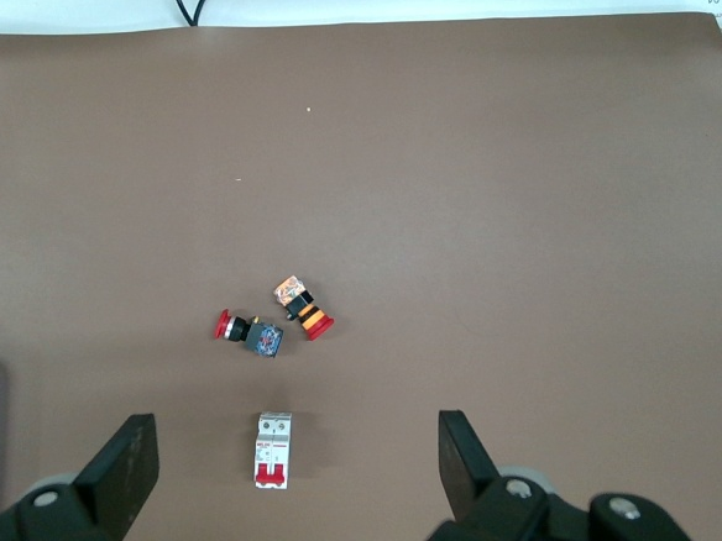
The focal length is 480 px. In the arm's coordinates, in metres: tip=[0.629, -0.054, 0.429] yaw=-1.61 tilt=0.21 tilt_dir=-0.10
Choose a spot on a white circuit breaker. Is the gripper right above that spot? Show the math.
White circuit breaker: pixel (272, 445)
Going straight down, the gripper lands at: (313, 328)
Offset right in the picture ≈ -0.045 m
Offset up in the picture ≈ -0.124 m
Picture right, in the arm's axes = (cos(yaw), sin(yaw)) = (cos(-1.61), sin(-1.61)) = (-0.039, -0.999)
Picture up, in the arm's axes = (-sin(yaw), cos(yaw)) = (0.999, -0.039)
Move = offset right × picture right + offset up × picture up = -0.045 × (-0.039, -0.999) + (-0.124) × (0.999, -0.039) = (-0.122, 0.050) m
New position = tip + move = (0.629, -0.054) + (-0.122, 0.050) = (0.507, -0.004) m
Distance to move = √((-0.122)² + 0.050²) = 0.132 m
Lined up (within 0.02 m)? 0.132 ≥ 0.02, so no
